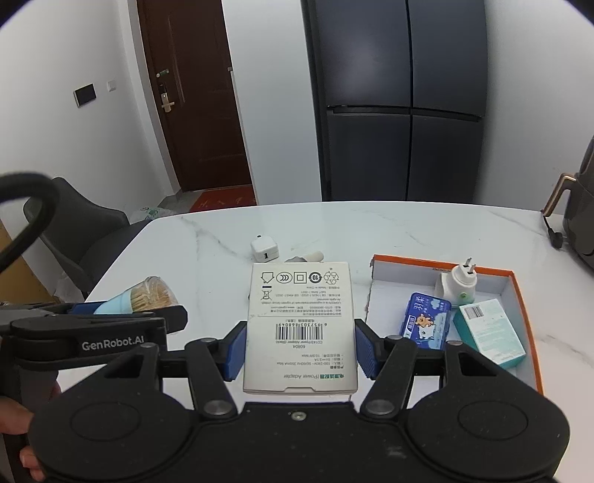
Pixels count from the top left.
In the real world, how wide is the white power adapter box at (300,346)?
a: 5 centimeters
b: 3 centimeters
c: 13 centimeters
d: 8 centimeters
a: 5 centimeters
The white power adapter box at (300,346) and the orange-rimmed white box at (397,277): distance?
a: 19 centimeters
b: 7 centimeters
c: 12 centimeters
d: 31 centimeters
d: 31 centimeters
